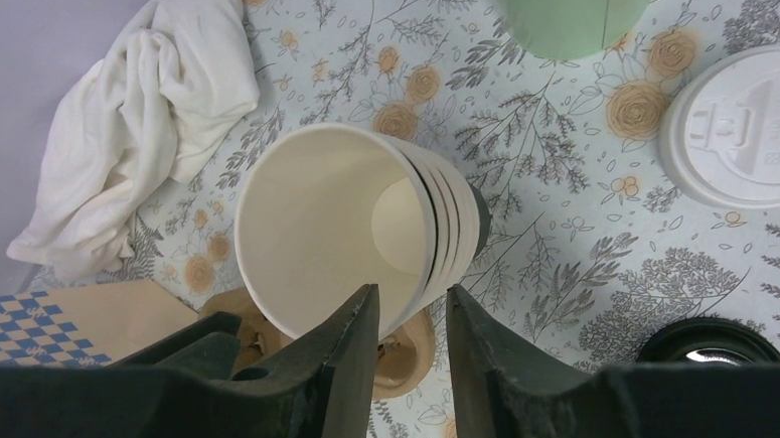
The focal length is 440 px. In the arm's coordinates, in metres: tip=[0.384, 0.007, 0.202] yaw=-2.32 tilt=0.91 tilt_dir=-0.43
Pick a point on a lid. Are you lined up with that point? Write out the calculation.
Lid: at (760, 115)
Where the gripper would land if lowered vertically: (511, 256)
Gap right in the picture ≈ 0.140 m
Gap up in the picture ≈ 0.081 m
Picture right, in the arm's axes = (cos(yaw), sin(yaw)) = (cos(-2.32), sin(-2.32)) = (-0.681, -0.732)
Picture up, in the arm's axes = (-sin(yaw), cos(yaw)) = (0.732, -0.681)
Move = gap right × picture right + gap up × picture up = 0.140 × (-0.681, -0.732) + 0.081 × (0.732, -0.681) = (-0.036, -0.158) m
Goal = tip + move = (0.384, 0.007) + (-0.036, -0.158) = (0.348, -0.151) m
Length of the move = √((-0.036)² + (-0.158)²) = 0.162 m
Lined up (within 0.02 m)? 0.162 ≥ 0.02, so no
